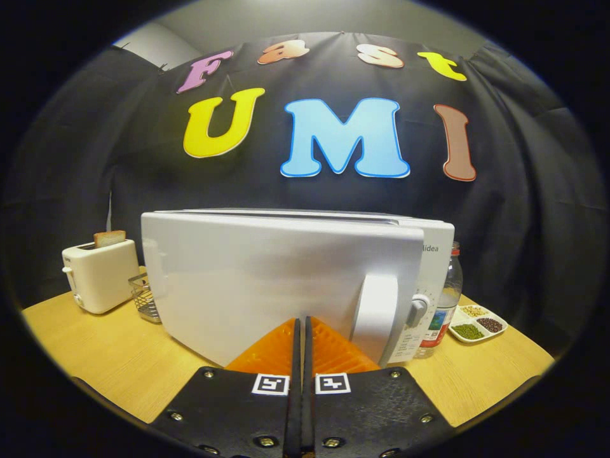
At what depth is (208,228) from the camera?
0.158 meters

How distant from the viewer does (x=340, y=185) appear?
525 mm

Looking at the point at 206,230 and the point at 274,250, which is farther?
the point at 206,230

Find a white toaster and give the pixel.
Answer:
(98,275)

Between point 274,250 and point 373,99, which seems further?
point 373,99

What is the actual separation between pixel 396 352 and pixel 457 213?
0.488 m

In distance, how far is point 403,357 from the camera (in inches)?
8.36

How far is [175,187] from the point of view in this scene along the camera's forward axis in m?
0.611

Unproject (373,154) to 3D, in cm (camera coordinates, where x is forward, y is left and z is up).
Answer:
(50.2, -18.1, 22.8)

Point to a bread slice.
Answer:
[108,238]

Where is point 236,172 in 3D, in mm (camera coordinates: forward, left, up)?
(575, 202, 195)

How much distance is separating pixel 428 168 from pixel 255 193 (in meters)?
0.496

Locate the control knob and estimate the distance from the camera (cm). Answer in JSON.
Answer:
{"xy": [417, 310], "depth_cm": 19.0}

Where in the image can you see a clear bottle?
(445, 299)

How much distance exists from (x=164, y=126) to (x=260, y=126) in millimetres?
460

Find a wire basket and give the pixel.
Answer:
(145,298)

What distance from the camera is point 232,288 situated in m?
0.156

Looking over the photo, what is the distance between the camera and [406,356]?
0.211m

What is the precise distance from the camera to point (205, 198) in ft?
1.964

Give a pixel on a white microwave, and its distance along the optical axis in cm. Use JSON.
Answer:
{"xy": [275, 280], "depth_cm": 14.0}

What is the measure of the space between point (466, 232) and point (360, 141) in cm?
43.5

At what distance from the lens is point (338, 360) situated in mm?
82

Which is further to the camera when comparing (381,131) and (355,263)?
(381,131)
